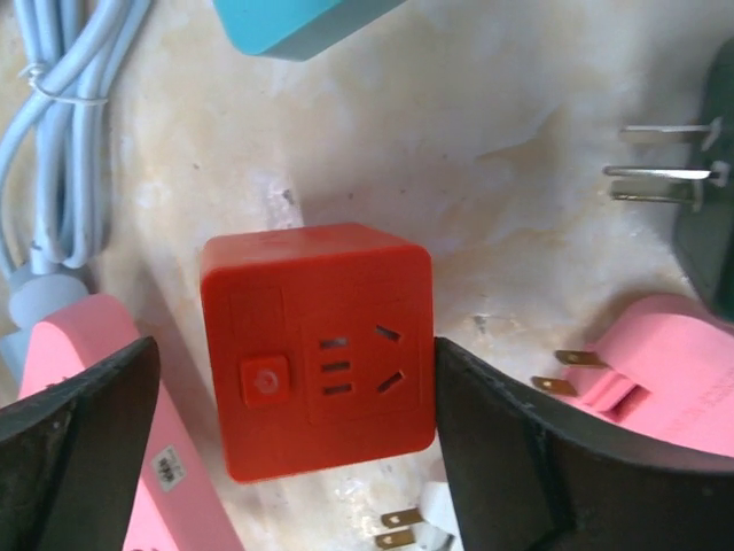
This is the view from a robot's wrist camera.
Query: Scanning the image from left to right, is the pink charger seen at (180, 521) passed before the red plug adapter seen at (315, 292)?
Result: yes
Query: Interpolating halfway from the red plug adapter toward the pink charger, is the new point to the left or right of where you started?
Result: left
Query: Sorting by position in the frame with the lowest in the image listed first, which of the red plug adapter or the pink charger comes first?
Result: the pink charger
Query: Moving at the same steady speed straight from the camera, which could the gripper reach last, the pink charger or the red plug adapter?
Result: the pink charger
